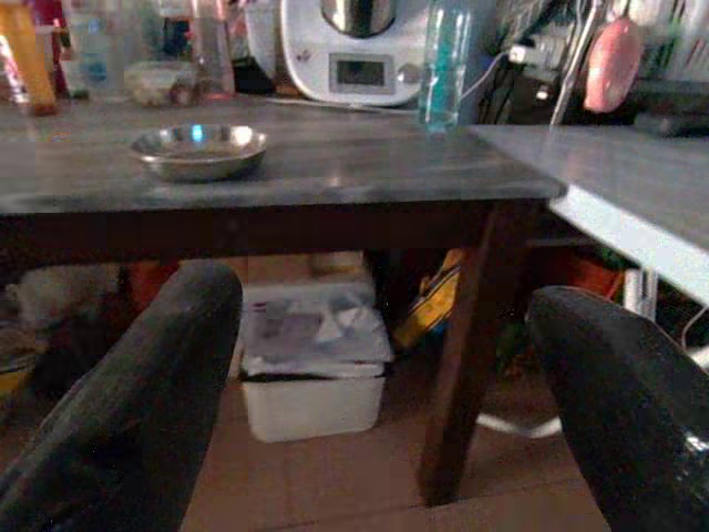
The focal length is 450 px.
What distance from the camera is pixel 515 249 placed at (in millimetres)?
580

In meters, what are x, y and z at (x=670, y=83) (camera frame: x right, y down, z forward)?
(0.598, -0.348, 0.860)

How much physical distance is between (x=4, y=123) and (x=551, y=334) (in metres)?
0.794

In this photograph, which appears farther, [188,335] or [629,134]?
[629,134]

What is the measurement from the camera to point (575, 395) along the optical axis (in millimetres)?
83

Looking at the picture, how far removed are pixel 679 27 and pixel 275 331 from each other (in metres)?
0.959

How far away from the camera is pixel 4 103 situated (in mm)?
734

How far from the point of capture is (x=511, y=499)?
91.7cm

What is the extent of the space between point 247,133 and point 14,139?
0.309m

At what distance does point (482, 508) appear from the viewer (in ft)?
2.946

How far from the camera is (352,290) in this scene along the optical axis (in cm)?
104.5

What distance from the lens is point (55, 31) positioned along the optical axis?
75.7cm

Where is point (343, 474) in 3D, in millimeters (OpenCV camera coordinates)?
(-32, 443, 945)

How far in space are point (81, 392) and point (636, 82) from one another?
3.380ft

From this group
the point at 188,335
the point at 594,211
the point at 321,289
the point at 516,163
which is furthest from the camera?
the point at 321,289

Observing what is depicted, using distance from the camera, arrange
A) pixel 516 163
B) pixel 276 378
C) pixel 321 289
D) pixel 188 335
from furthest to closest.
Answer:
pixel 321 289 → pixel 276 378 → pixel 516 163 → pixel 188 335

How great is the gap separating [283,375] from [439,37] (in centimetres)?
65.3

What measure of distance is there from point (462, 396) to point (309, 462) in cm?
41.8

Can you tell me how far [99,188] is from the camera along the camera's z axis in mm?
447

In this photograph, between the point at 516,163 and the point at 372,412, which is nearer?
the point at 516,163

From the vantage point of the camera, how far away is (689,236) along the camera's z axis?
0.429 metres

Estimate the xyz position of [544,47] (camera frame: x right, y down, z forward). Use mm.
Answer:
(356, -418, 861)

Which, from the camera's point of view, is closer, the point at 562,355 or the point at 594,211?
the point at 562,355
